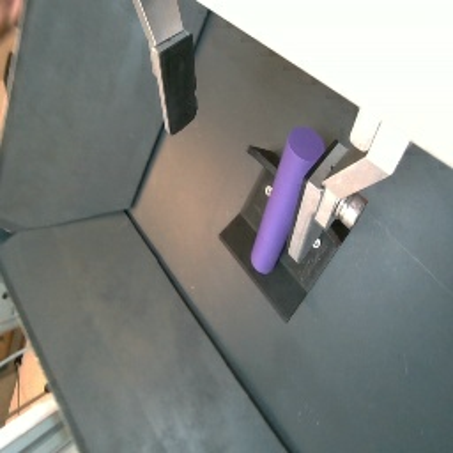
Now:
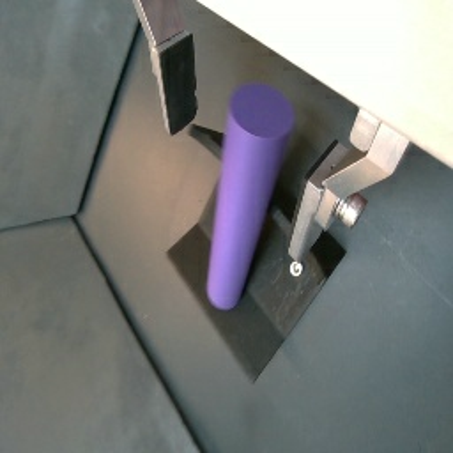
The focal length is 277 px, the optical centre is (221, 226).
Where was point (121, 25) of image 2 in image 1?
hidden
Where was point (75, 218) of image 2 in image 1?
[127, 212]
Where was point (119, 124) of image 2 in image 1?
[170, 137]
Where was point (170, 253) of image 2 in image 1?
[221, 235]
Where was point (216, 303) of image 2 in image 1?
[259, 269]
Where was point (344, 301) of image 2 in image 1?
[349, 264]
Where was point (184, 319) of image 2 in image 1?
[227, 286]
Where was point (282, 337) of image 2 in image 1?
[305, 291]
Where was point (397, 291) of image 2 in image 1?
[384, 254]
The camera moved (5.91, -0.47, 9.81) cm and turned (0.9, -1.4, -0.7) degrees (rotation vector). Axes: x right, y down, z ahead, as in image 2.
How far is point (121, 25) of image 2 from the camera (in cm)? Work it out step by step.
Same point in image 1: hidden, so can't triangulate
Depth: about 30.9 cm
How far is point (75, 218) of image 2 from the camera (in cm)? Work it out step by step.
Same point in image 1: (127, 212)
Lens distortion: small
Without the rotation = (127, 212) rotated by (-0.9, 1.4, 0.7) degrees = (135, 215)
Disparity in x = 135 - 75 = 60 px
Pixels from centre = 135 - 221 = -86 px
Depth = (focal length * move right - pixels from centre * move ahead) / disparity = (277 * 5.91 - (-86) * 9.81) / 60 = (1637.07 - (-843.66)) / 60 = 2480.73 / 60 = 41.3 cm
